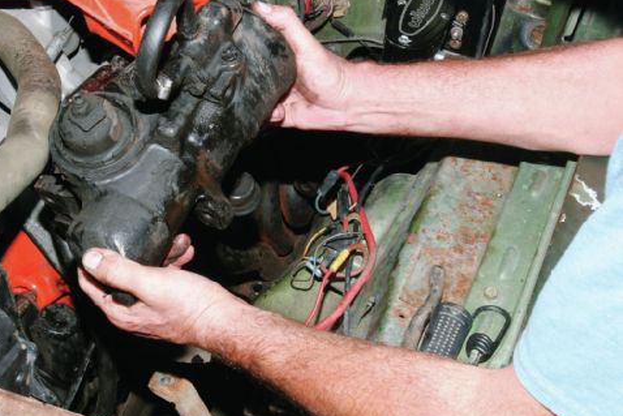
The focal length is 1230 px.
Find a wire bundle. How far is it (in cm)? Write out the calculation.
Position in the image: (340, 251)
Opposite edges: (330, 329), (348, 167)
Span in the image = √((348 - 330)² + (329 - 167)²) = 163 px
Physical span ≈ 20.0 cm
Depth = focal length × physical span / span in the image = 1230 × 20.0 / 163 = 150.9 cm
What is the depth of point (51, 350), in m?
1.548
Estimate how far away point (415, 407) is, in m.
1.244
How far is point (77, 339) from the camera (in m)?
1.558
